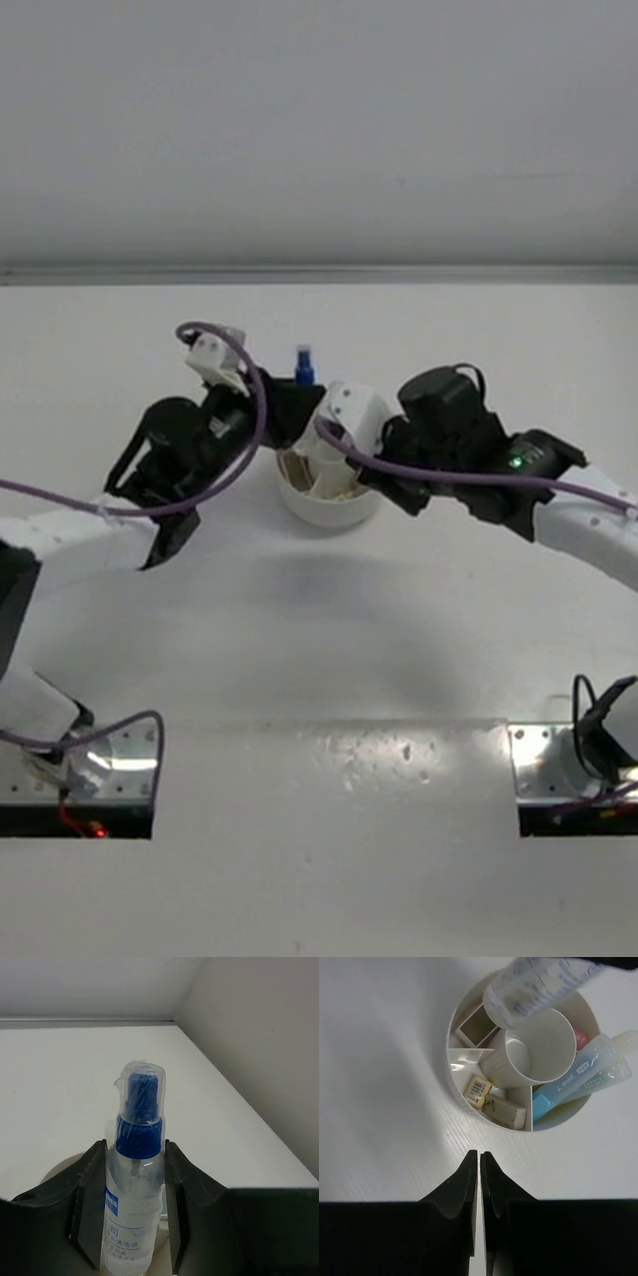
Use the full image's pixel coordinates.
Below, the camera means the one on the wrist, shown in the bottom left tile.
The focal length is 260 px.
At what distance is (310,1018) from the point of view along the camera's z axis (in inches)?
24.15

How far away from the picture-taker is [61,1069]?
448 millimetres

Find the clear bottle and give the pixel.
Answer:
[133,1203]

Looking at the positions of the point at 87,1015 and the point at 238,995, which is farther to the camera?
the point at 238,995

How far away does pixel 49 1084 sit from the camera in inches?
16.36

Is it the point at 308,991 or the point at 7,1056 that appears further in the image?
the point at 308,991

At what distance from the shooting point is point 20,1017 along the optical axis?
1.638ft

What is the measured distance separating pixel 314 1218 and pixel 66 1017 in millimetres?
636

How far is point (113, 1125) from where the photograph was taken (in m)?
0.43

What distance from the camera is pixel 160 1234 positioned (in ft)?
0.85

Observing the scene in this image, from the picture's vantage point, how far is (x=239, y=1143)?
0.56 metres

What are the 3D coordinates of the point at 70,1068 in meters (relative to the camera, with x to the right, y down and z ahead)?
(-0.160, -0.086, 0.459)

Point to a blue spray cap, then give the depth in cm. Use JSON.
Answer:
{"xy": [138, 1117], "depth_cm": 11.6}

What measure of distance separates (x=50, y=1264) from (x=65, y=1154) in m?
0.31

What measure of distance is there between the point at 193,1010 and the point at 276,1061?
0.991ft

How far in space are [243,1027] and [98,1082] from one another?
46.5 centimetres

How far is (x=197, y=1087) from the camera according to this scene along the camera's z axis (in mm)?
624

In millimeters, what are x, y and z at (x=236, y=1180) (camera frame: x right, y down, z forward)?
(142, 119, 487)

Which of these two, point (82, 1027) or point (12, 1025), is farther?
point (82, 1027)
